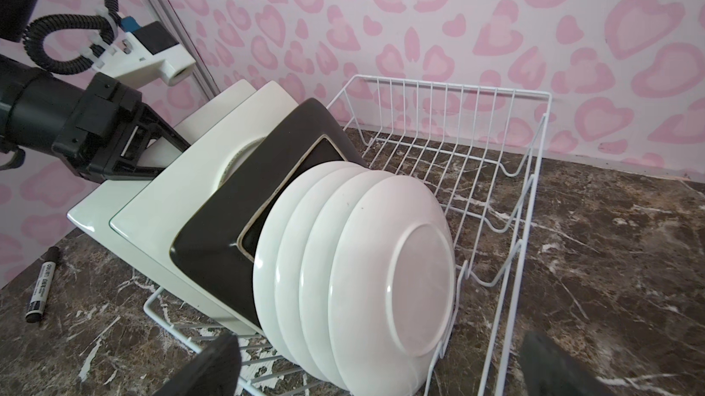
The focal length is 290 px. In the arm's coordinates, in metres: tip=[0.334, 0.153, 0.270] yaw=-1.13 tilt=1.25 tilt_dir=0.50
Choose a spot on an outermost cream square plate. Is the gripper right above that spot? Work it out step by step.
Outermost cream square plate: pixel (90, 215)
Where the gripper would land: below the picture
Offset right in the picture ~ -0.252 m
Offset up in the picture ~ 0.126 m
Picture right, in the arm's axes = (cos(yaw), sin(yaw)) = (cos(-1.13), sin(-1.13)) = (0.427, -0.904)
Picture up, in the arm's axes = (-sin(yaw), cos(yaw)) = (0.904, 0.427)
Move = offset right * picture right + offset up * picture up = -0.252 * (0.427, -0.904) + 0.126 * (0.904, 0.427) = (0.006, 0.282) m
Target = tip + move = (0.334, 0.153) + (0.006, 0.282) = (0.340, 0.435) m
Length of the move = sqrt(0.006**2 + 0.282**2) = 0.282 m
Lined up (within 0.02 m)? 0.282 >= 0.02, so no
